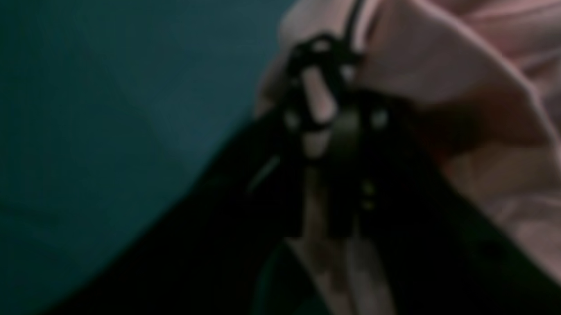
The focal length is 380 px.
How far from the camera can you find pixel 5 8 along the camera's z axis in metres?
0.144

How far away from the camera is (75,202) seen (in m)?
0.152

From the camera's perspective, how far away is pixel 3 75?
0.147 meters

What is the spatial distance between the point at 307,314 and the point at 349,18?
0.108 metres

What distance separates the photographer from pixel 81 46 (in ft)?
0.473

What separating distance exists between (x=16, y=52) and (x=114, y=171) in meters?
0.054

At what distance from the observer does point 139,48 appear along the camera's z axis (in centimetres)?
14.3

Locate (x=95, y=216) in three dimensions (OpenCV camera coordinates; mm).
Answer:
(-67, 21, 152)

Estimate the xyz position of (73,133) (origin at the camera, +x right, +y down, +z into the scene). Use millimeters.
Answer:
(-74, -9, 148)

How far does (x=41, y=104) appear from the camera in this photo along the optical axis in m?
0.148

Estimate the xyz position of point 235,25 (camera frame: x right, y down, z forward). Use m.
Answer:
(-0.016, -0.049, 0.140)

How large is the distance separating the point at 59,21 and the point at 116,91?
0.102ft

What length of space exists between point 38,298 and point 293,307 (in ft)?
0.314

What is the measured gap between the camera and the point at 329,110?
98 mm

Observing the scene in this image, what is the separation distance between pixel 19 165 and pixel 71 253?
0.037 metres

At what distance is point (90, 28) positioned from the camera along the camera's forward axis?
0.143 metres

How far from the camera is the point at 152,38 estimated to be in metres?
0.142
